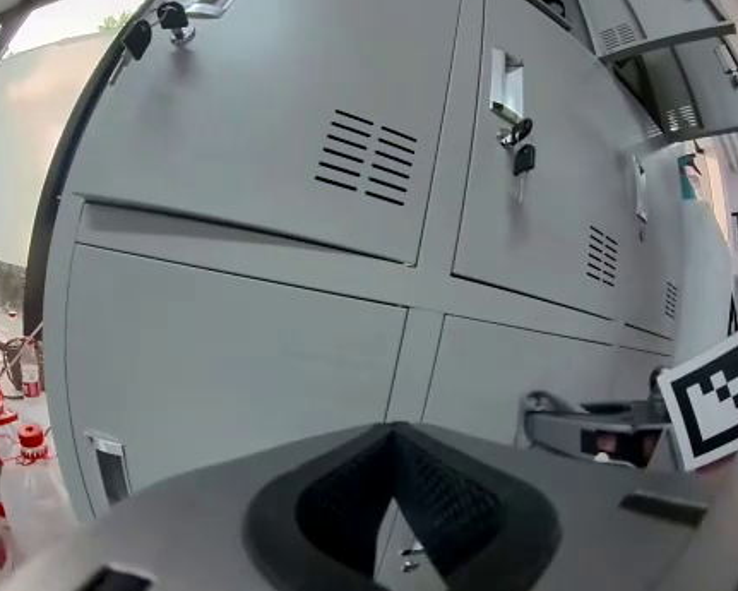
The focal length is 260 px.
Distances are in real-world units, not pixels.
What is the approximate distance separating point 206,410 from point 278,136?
0.638 ft

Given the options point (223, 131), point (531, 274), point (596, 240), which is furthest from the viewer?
point (596, 240)

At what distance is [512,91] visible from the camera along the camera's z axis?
20.3 cm

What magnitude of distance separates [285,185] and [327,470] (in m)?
0.161

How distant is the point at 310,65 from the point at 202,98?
0.082 m

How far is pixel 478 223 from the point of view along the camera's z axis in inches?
7.78

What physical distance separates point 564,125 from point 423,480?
365mm

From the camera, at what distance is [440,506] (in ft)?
0.227

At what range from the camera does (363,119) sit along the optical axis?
0.171 meters

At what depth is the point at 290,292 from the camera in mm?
168

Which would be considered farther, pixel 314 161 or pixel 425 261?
pixel 425 261

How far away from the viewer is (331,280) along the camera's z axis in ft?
0.571

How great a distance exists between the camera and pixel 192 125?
0.460 feet

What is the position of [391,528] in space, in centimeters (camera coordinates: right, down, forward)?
(1.7, 21.7, 19.0)

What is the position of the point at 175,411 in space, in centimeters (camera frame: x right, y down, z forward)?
(-13.8, 8.1, 15.2)

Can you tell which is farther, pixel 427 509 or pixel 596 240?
pixel 596 240

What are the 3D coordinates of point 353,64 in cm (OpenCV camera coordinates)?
(-1.5, -18.4, 16.6)

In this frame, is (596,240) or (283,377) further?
(596,240)

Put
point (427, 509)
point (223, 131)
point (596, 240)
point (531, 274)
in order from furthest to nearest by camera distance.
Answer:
point (596, 240) → point (531, 274) → point (223, 131) → point (427, 509)

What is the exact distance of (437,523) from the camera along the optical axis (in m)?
0.069

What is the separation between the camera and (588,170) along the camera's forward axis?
0.758 feet

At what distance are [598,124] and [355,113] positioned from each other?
34.6 centimetres

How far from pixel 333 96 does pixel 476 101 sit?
5.25 inches
